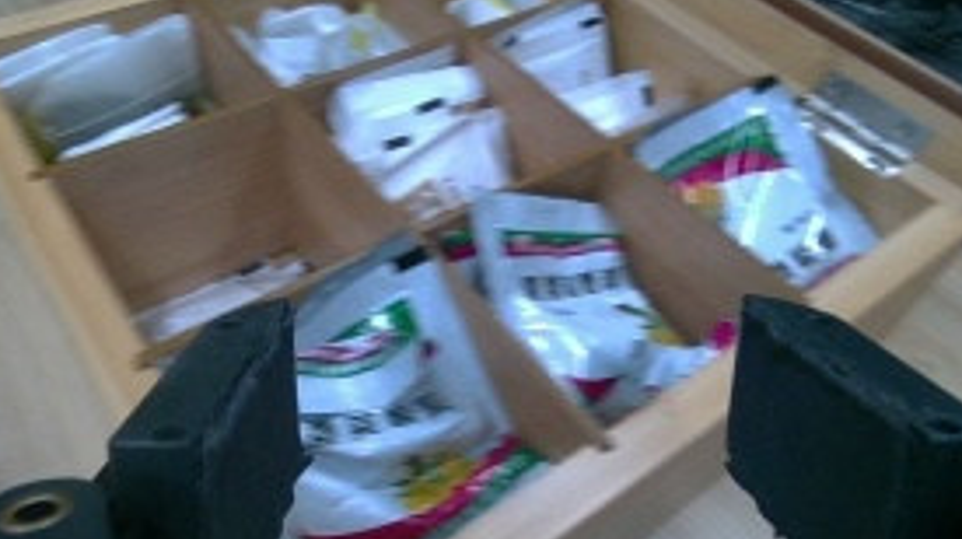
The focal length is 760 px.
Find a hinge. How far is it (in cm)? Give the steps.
Pixel: (862, 124)
Endpoints: (813, 91), (915, 159)
Size in pixels = √((915 - 813)² + (159 - 91)²) = 123 px
Physical size ≈ 3.8 cm
Depth = focal length · physical size / size in pixels = 760 · 3.8 / 123 = 23.5 cm
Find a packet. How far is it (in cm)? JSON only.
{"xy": [736, 159], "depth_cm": 24.0}
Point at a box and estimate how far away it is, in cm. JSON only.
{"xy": [148, 215], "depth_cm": 22.3}
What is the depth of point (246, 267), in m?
0.260
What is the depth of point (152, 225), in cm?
22.6
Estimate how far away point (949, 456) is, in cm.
6.5
